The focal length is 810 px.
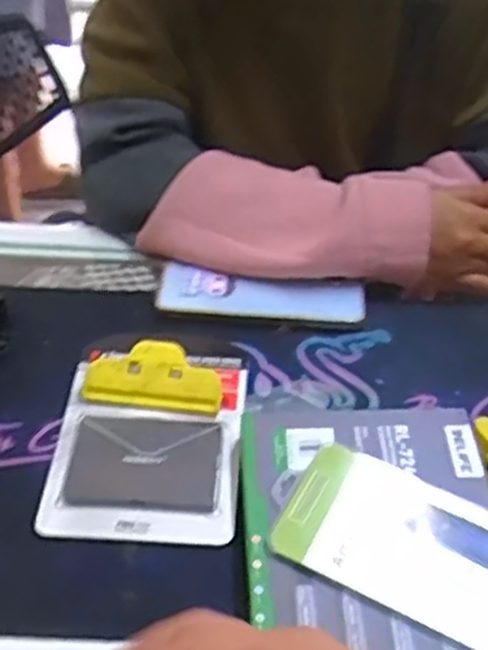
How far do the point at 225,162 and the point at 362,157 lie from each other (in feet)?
0.504

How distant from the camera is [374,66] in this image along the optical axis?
0.731 meters

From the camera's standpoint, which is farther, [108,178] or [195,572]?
[108,178]

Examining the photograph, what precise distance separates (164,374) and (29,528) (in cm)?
14.4

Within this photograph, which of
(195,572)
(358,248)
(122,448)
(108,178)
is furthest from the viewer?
(108,178)

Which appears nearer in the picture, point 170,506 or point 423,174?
point 170,506

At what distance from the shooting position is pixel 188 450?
56.1 centimetres

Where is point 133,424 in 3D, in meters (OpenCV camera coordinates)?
(-0.079, 0.071, 0.580)

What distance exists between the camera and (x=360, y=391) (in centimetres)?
61.6

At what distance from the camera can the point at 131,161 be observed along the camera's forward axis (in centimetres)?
74.0

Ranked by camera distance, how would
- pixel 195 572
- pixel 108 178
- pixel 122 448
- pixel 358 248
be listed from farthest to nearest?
pixel 108 178
pixel 358 248
pixel 122 448
pixel 195 572

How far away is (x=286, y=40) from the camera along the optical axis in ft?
2.473

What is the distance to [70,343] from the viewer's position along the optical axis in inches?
25.77

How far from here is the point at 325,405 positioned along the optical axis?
606mm

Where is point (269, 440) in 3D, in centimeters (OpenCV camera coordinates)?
(1.7, 7.8, 54.7)

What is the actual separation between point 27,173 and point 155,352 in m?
2.191

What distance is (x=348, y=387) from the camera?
0.619 metres

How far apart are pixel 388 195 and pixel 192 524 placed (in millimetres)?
332

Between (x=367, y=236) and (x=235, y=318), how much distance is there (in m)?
0.130

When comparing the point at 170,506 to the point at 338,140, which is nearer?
the point at 170,506

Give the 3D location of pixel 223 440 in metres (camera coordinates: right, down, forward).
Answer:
(-0.014, 0.081, 0.569)

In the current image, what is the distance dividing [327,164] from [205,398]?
33.9cm

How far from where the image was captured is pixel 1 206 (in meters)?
2.208
